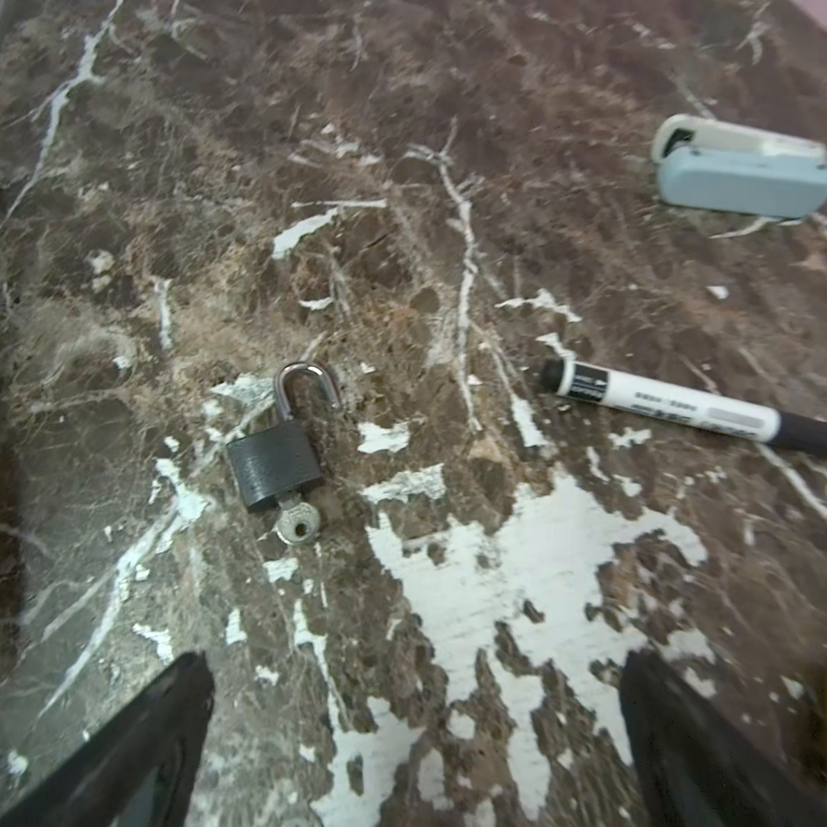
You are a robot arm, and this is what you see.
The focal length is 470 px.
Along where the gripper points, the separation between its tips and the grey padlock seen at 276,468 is ten centimetres.
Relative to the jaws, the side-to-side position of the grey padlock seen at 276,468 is five centimetres left.
